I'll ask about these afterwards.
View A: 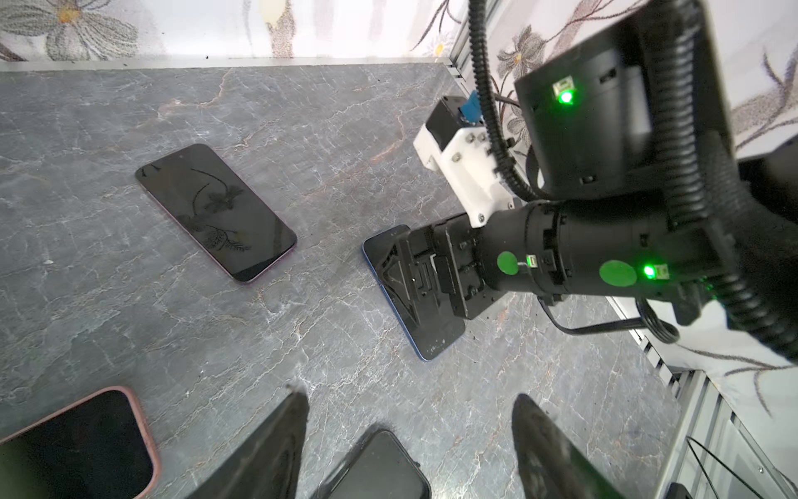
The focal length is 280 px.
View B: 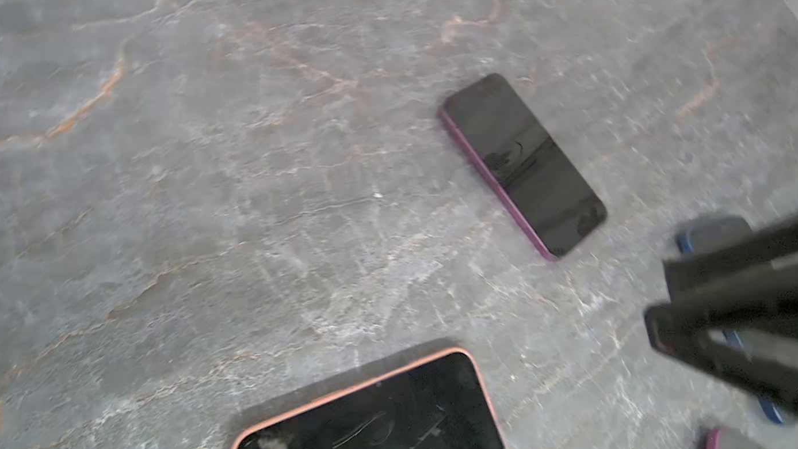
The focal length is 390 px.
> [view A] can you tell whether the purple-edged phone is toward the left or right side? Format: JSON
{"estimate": "left"}
